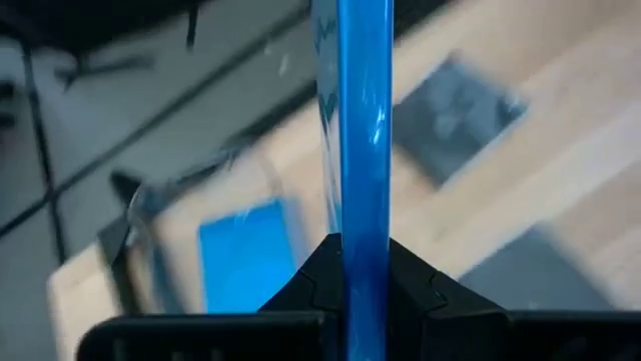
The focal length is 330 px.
what depth is the blue case at (364, 121) at
Answer:
around 0.070 m
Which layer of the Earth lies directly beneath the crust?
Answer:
The mantle.
Compute the depth of the spot at pixel (497, 120) in camera coordinates.
Answer:
around 0.376 m
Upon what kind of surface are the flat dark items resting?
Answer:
On a light wooden surface.
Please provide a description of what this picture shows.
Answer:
A black gripper holds a glossy blue object upright in front of the camera, above a blurred wooden table with several flat items on it and a grey tiled floor beyond.
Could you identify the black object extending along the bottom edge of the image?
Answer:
It is the gripper, seen close to the camera.
